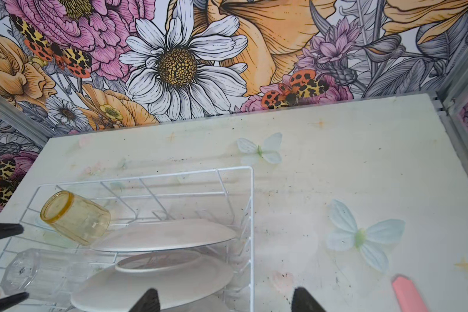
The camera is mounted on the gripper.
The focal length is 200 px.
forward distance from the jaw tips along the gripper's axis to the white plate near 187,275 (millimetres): 94
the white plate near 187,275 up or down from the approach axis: down
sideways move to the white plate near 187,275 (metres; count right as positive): -0.041
